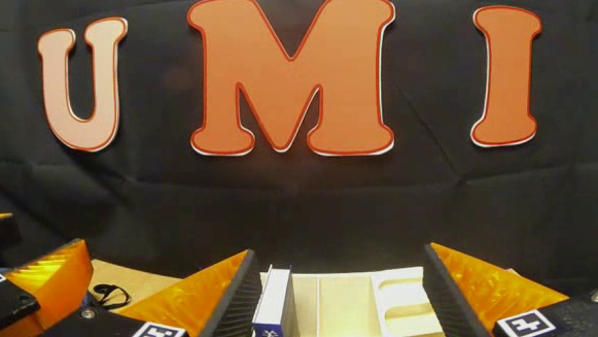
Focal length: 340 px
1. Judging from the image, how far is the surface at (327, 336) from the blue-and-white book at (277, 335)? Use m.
0.251 metres.
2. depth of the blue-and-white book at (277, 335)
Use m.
0.320 metres.
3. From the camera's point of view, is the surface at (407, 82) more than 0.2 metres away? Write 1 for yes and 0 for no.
1
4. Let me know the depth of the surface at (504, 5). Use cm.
46.0 centimetres.
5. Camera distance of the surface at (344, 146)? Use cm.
55.1 centimetres.
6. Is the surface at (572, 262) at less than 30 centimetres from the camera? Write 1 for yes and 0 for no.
0
